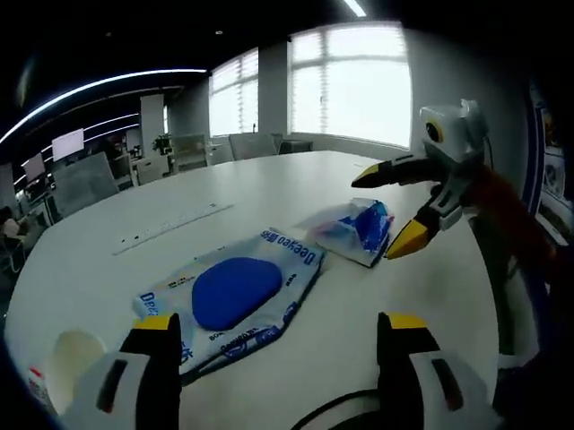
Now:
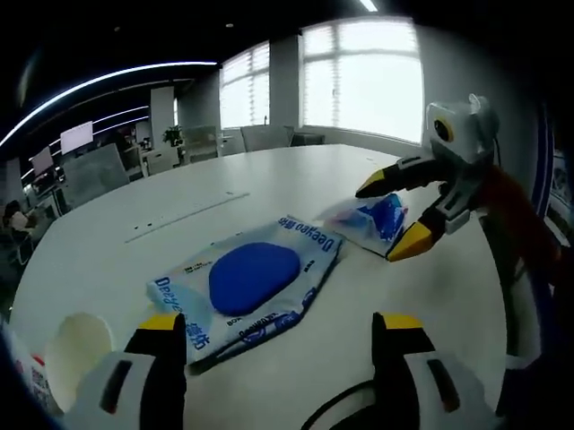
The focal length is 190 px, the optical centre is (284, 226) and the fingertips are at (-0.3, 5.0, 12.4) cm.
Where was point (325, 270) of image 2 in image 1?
[306, 283]
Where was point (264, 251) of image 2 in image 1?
[246, 265]
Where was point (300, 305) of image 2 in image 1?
[280, 320]
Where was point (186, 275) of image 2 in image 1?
[170, 290]
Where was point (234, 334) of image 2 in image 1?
[216, 349]
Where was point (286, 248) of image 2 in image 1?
[268, 262]
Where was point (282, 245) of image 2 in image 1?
[264, 260]
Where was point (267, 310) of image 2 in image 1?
[248, 324]
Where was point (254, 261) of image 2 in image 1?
[236, 275]
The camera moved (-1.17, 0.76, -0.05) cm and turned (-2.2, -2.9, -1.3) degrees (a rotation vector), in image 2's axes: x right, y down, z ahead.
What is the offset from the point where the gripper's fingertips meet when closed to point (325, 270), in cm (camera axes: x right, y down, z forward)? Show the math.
Same point in image 1: (306, 283)
Lens distortion: small
With the camera's turn undone = (306, 283) rotated by (2.2, 2.9, 1.3) degrees = (314, 276)
Parallax in x = 314 - 325 = -11 px
Pixels from centre = 314 - 284 = 30 px
Depth = (focal length * move right - pixels from centre * move ahead) / parallax = (190 * (-1.17) - 30 * (-0.05)) / (-11) = (-222.3 - (-1.5)) / (-11) = -220.8 / (-11) = 20.1 cm
Right of the camera = (x - centre x) * depth / focal length = (325 - 284) * 20.1 / 190 = 4.3 cm
Down from the camera = (y - centre y) * depth / focal length = (270 - 226) * 20.1 / 190 = 4.7 cm
Offset = (right, down, depth) - fingertips = (4.3, 4.7, 20.1) - (-0.3, 5.0, 12.4) = (4.6, -0.3, 7.7) cm
Is that point where the fingertips would close? no
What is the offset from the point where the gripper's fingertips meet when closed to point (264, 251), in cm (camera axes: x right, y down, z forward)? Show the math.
Same point in image 1: (246, 265)
Lens distortion: small
With the camera's turn undone = (246, 265) rotated by (2.2, 2.9, 1.3) degrees = (255, 256)
Parallax in x = 255 - 264 = -9 px, too small to triangulate
Depth ~ 22.4 cm
Right of the camera = (x - centre x) * depth / focal length = (264 - 284) * 22.4 / 190 = -2.4 cm
Down from the camera = (y - centre y) * depth / focal length = (251 - 226) * 22.4 / 190 = 2.9 cm
Offset = (right, down, depth) - fingertips = (-2.4, 2.9, 22.4) - (-0.3, 5.0, 12.4) = (-2.1, -2.1, 10.0) cm
Is that point where the fingertips would close? no
